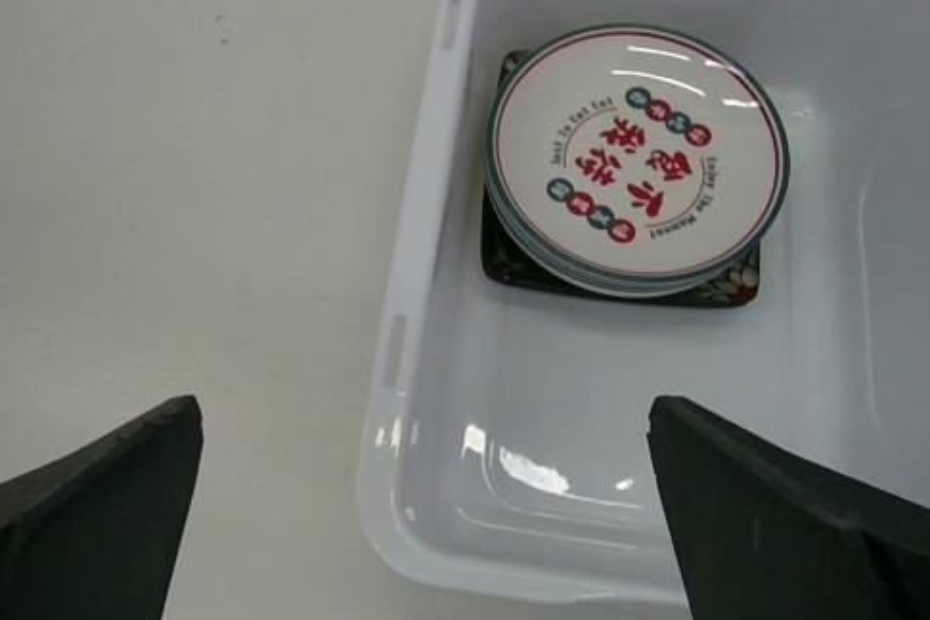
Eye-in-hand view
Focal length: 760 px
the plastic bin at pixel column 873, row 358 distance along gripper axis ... 21 centimeters
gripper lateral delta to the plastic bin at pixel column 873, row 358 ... Right: 29 centimeters
